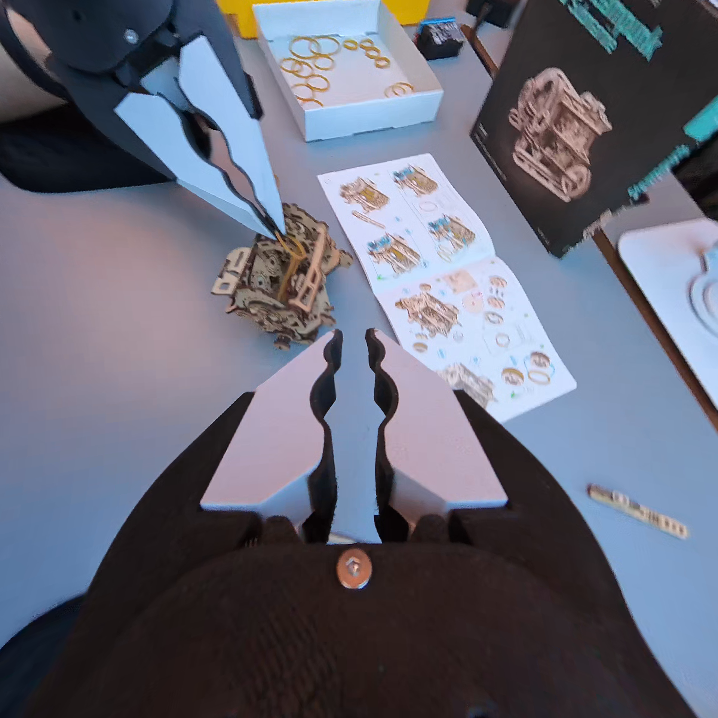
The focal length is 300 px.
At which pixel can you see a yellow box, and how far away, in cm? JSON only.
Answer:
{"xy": [241, 11], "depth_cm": 35.9}

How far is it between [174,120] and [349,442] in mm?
234

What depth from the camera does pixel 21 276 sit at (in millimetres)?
251

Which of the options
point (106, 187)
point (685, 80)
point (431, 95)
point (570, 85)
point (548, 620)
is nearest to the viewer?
point (548, 620)

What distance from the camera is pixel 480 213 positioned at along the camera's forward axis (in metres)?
0.334

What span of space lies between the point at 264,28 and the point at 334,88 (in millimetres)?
117

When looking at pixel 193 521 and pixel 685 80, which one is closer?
pixel 193 521

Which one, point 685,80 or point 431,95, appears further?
point 431,95

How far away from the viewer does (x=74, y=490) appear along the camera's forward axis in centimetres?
20.7

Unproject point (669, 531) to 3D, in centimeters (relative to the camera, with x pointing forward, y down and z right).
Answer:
(24.0, 13.8, 24.8)

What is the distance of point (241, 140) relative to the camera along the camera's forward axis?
179 mm

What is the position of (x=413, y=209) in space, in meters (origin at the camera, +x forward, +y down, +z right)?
(0.321, -0.160, 0.058)

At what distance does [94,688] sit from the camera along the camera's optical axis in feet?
0.127

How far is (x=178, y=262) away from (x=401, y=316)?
208mm

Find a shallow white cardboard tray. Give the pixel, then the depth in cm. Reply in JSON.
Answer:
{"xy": [373, 116], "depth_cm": 34.1}

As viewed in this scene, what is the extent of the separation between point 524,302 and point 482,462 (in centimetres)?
27.3

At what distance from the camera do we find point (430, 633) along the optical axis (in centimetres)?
4.3

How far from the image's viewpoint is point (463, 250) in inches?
12.10

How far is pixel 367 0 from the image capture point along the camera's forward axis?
0.387 metres

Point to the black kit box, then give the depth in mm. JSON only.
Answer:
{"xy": [582, 116], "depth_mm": 254}
